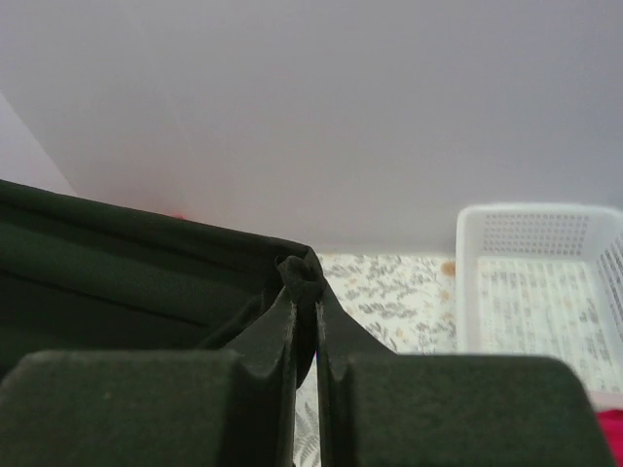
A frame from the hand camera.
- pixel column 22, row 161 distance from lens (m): 0.833
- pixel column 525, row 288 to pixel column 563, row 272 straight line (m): 0.078
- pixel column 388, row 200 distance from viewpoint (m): 0.741
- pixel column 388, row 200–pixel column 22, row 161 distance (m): 0.797
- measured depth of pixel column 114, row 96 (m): 0.730
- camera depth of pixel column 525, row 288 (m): 0.669
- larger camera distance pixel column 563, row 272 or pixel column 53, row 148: pixel column 53, row 148
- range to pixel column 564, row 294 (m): 0.646
